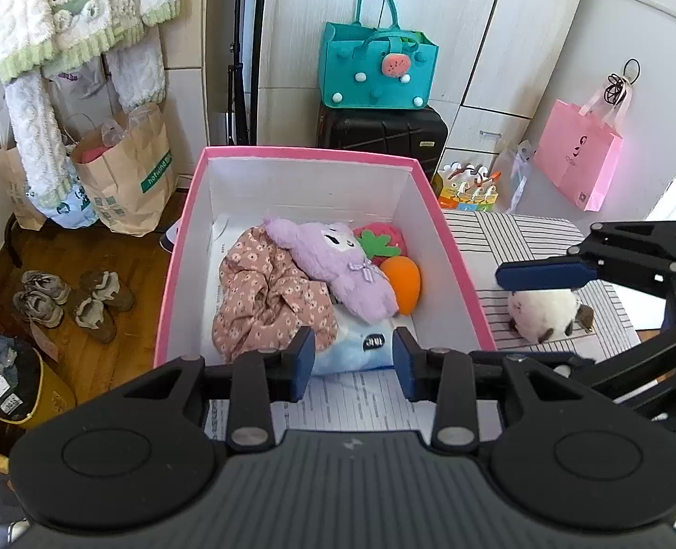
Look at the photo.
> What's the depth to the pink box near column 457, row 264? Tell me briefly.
Approximately 25.4 centimetres.
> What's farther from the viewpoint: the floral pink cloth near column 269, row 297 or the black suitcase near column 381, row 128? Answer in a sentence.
It would be the black suitcase.
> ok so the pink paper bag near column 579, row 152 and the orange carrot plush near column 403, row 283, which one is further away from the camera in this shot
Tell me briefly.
Looks like the pink paper bag.
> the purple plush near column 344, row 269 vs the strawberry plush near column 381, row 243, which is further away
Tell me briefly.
the strawberry plush
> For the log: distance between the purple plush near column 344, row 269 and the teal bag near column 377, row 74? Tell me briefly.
Best guess: 71.7 centimetres.
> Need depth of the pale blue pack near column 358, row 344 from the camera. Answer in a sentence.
The depth is 27.4 centimetres.
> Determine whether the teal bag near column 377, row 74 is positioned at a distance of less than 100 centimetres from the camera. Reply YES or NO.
YES.
